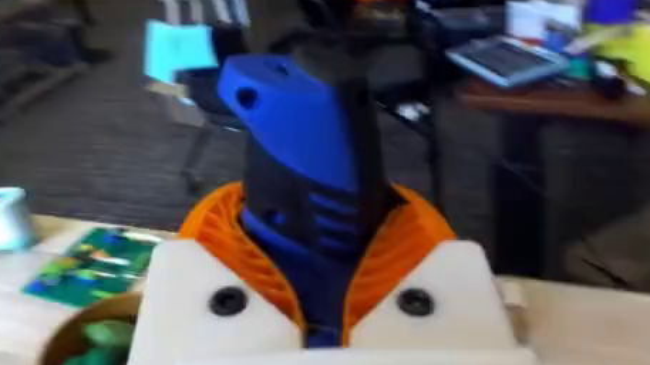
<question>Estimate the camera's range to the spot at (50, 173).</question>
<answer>About 2.23 m.</answer>
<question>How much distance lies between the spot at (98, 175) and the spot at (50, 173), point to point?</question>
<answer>About 0.23 m.</answer>
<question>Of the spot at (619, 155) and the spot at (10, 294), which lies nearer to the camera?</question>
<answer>The spot at (10, 294).</answer>
